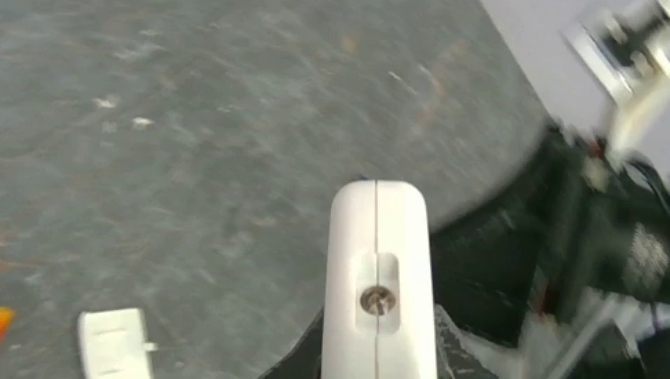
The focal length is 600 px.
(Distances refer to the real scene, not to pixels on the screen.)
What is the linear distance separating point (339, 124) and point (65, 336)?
281 mm

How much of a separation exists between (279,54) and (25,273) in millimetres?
271

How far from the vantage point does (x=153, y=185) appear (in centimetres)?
40.8

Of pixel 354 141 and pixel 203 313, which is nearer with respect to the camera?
pixel 203 313

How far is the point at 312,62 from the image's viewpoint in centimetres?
54.1

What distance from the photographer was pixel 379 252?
9.4 centimetres

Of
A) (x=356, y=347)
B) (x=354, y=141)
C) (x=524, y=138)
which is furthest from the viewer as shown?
(x=524, y=138)

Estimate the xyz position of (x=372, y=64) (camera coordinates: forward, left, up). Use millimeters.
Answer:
(586, -38, 120)

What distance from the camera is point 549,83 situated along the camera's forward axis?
753 millimetres

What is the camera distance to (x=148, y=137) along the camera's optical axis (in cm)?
42.0

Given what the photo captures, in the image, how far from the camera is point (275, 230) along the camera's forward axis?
444 mm

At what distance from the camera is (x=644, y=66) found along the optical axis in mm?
255

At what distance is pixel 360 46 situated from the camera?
1.932ft

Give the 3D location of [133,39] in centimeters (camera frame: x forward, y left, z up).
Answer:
(44.7, 14.2, 10.6)

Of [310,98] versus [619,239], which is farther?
[310,98]

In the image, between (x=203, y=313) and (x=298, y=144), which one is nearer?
(x=203, y=313)

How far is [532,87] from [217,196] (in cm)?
47.9

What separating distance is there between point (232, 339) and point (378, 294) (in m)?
0.320

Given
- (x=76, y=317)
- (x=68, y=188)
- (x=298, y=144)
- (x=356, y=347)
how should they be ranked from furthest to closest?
(x=298, y=144), (x=68, y=188), (x=76, y=317), (x=356, y=347)

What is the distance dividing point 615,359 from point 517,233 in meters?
0.363

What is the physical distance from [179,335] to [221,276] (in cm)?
5.0

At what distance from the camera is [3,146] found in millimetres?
367

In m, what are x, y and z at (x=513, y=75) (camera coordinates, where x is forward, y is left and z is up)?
(0.732, -0.222, 0.141)
